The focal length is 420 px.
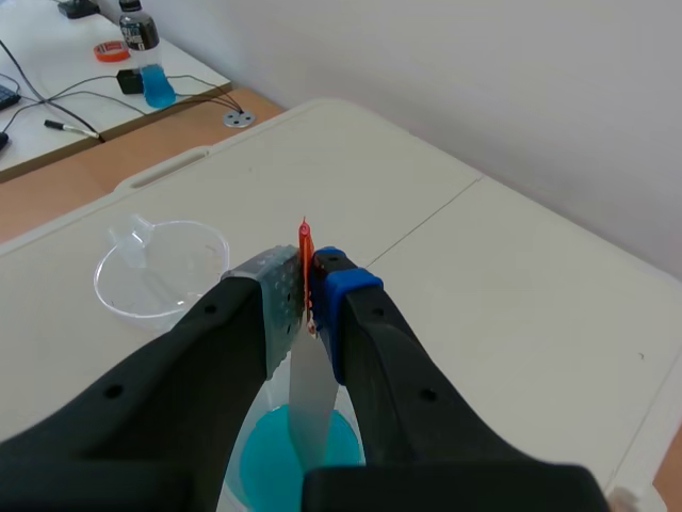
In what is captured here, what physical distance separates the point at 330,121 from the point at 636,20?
1.186 feet

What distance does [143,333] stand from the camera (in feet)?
1.17

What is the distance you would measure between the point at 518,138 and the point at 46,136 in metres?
0.94

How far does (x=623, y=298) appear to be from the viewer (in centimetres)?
39.4

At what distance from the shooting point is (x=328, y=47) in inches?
30.56

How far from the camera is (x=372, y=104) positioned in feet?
2.55

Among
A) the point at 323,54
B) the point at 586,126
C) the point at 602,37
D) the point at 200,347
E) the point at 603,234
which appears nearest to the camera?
the point at 200,347

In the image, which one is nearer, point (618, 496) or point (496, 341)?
point (618, 496)

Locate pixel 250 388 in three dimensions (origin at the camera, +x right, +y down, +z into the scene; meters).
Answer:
(-0.023, 0.032, 0.100)

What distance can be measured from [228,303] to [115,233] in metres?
0.40

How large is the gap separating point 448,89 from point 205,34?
742mm

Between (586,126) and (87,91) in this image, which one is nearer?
(586,126)

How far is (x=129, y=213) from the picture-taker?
0.45 meters

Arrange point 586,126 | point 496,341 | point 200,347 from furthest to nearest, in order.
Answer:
1. point 586,126
2. point 496,341
3. point 200,347

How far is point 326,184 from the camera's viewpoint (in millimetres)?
490

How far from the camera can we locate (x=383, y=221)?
45.1cm

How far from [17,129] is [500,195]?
1001 millimetres

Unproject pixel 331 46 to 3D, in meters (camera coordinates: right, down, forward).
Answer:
(-0.029, -0.384, 0.770)

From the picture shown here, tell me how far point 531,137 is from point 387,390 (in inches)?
23.82

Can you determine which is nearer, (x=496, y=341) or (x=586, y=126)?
(x=496, y=341)

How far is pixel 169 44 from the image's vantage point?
3.896 feet

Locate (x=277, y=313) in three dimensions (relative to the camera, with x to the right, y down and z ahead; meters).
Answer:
(-0.019, 0.016, 0.113)

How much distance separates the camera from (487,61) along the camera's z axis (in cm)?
57.2
